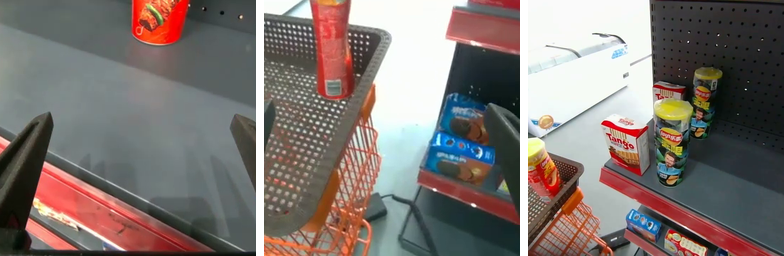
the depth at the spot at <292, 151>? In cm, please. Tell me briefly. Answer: Estimated at 38.4 centimetres.
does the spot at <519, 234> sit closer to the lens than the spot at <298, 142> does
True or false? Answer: False.
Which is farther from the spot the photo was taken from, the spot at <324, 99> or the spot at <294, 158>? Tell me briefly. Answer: The spot at <324, 99> is farther.
